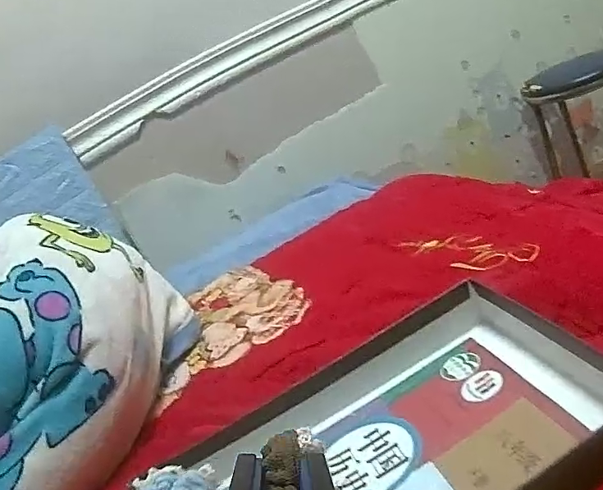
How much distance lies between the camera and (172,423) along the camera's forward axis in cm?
59.4

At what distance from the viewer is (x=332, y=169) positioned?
146.1cm

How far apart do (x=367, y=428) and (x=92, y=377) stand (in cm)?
27.1

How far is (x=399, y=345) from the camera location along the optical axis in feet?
1.548

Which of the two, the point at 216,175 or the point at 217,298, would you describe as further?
the point at 216,175

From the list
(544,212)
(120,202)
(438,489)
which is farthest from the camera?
(120,202)

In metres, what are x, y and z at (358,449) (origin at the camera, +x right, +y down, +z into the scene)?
(0.040, 0.141, 0.409)

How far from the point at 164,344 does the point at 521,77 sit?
1.353m

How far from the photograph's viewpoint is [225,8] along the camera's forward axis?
1347 millimetres

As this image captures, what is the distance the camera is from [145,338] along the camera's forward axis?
0.644 meters

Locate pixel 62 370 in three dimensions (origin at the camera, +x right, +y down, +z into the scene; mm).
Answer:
(-221, 113, 529)

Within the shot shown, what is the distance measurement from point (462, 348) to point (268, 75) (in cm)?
107.1

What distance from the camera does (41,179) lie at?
1.229 m

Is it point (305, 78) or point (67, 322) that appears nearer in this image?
point (67, 322)

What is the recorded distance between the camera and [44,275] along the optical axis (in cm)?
58.6

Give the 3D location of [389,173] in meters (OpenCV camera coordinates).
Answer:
(0.218, -0.180, 1.513)

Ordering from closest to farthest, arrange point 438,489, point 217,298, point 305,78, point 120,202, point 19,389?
point 438,489 < point 19,389 < point 217,298 < point 120,202 < point 305,78

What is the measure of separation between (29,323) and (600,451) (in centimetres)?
49.5

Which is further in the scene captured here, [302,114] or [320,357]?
[302,114]

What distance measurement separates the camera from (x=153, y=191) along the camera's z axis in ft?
4.353

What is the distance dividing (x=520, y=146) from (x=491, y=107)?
0.142m

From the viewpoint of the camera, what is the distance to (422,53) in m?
1.522

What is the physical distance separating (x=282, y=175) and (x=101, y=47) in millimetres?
511
